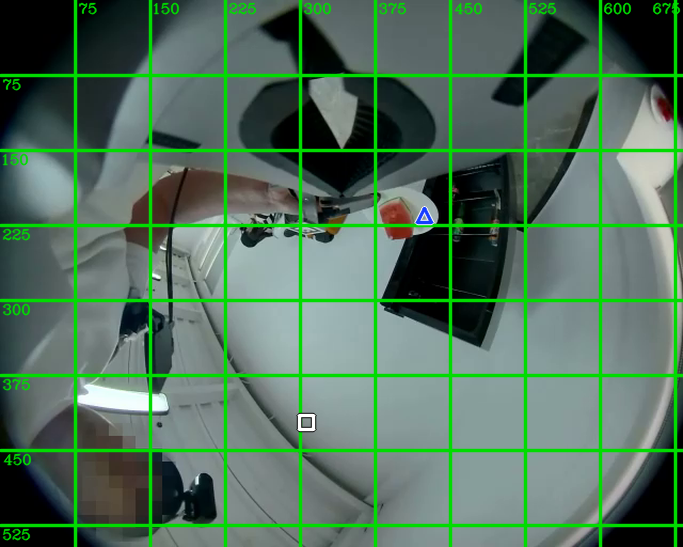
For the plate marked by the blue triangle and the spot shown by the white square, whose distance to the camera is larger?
The spot shown by the white square
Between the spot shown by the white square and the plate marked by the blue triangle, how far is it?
About 1.83 metres
